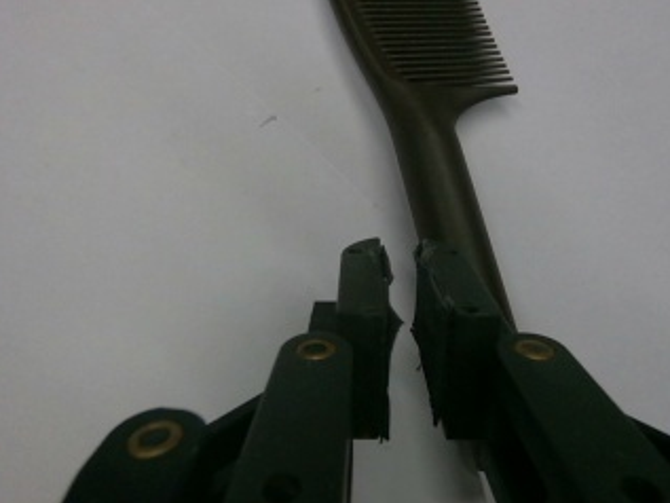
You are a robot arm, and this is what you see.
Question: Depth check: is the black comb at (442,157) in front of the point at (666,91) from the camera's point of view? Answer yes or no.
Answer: yes

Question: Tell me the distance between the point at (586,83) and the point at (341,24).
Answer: about 3.4 inches

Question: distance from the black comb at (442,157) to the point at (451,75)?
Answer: about 1.3 inches

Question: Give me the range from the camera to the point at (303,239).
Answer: about 5.2 inches

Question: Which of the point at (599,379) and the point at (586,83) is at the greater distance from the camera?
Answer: the point at (586,83)

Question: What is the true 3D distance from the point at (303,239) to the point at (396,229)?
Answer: about 1.1 inches

